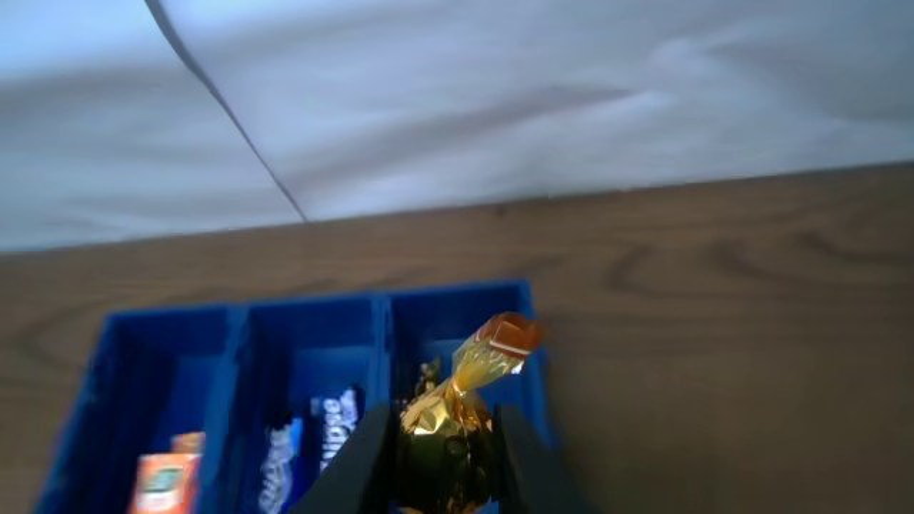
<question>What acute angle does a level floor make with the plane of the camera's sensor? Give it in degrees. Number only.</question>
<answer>31</answer>
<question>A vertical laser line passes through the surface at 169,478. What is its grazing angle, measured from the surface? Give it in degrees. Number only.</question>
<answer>86</answer>
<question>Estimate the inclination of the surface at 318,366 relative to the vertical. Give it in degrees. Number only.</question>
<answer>88</answer>
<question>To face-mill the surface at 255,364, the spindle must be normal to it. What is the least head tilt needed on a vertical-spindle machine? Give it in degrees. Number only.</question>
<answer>88</answer>
